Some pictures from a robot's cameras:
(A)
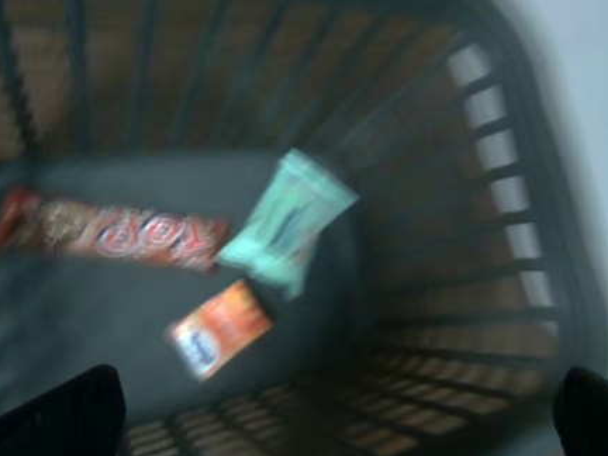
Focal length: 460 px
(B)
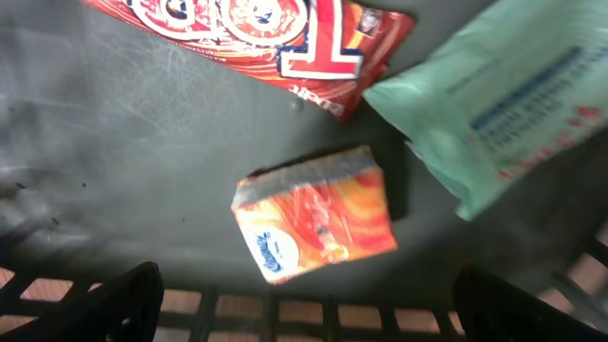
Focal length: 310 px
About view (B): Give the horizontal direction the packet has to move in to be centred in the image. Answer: Left
